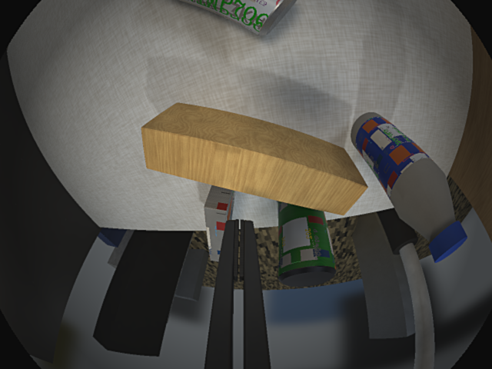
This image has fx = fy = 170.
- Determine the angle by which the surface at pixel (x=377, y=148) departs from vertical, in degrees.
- 0°
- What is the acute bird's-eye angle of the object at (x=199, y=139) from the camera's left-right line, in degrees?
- 13°
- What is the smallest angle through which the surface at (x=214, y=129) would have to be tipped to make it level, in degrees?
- 90°
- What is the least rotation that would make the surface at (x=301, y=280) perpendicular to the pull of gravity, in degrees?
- 0°
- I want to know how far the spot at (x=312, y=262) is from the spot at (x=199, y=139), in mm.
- 148 millimetres
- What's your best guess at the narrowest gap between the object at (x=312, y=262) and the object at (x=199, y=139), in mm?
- 27 millimetres
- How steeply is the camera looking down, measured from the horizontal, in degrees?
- 48°
